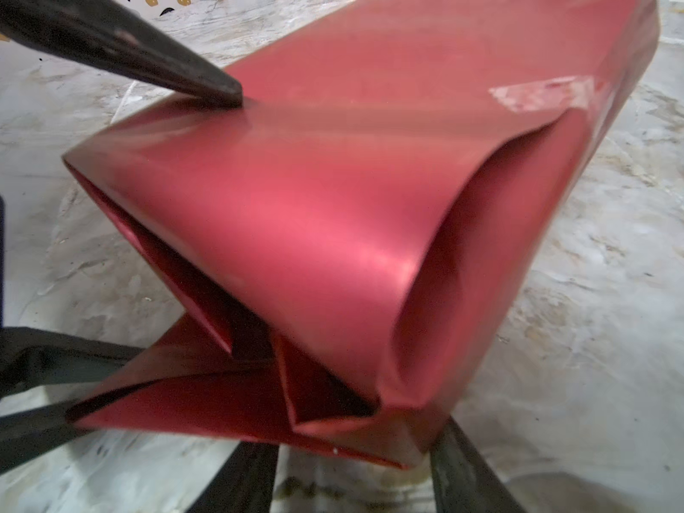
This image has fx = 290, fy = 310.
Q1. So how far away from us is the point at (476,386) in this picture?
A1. Estimated at 11.0 cm.

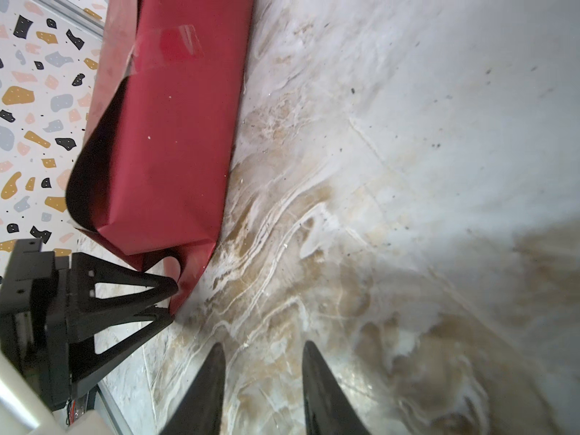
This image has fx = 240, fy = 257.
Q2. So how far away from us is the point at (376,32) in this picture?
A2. Estimated at 12.6 cm.

